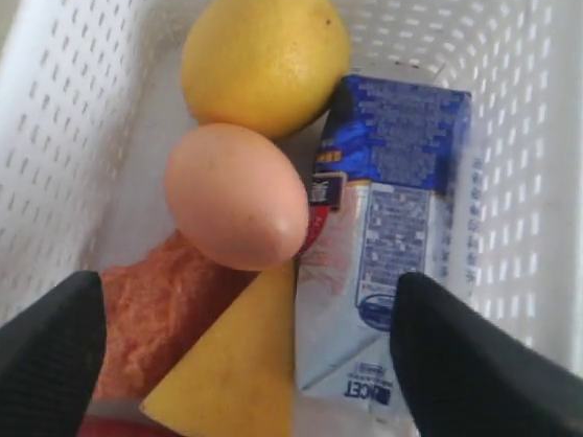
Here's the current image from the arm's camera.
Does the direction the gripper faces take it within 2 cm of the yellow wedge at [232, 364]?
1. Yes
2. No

2

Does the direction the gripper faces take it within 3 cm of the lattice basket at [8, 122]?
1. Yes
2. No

2

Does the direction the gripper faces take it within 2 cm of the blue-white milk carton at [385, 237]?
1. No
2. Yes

1

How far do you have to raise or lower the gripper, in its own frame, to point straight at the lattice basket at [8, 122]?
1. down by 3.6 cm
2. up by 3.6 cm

2

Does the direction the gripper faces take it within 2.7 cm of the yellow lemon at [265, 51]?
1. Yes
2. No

2

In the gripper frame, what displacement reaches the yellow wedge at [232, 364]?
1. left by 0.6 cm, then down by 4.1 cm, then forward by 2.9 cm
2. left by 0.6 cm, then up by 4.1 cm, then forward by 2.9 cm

1

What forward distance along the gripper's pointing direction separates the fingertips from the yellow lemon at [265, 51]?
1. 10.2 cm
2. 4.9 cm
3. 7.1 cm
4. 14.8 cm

3

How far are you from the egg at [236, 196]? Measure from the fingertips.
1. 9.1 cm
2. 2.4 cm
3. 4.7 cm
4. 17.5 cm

3

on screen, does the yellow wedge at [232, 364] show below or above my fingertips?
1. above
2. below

2

